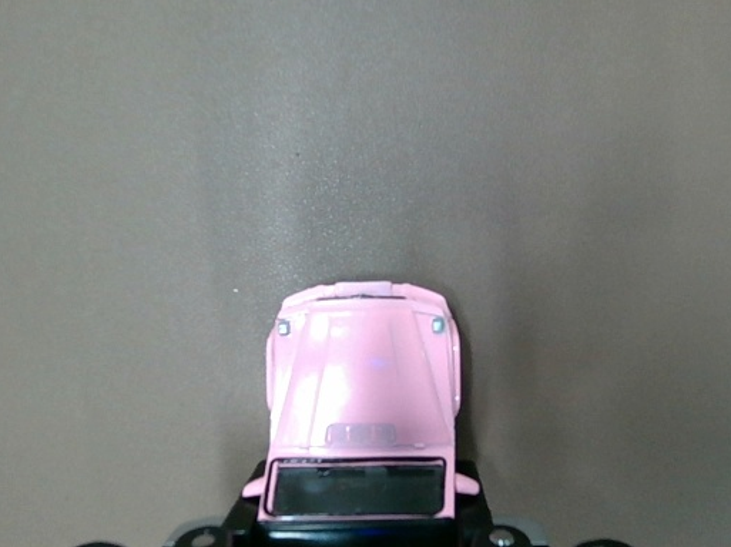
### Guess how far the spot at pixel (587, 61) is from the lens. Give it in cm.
16.0

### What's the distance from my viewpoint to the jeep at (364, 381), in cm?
13.4

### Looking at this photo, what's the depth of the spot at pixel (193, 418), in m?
0.173

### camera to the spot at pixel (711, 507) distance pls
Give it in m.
0.155

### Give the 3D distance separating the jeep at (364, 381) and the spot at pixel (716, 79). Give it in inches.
5.3

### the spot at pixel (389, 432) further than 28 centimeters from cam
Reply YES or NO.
NO

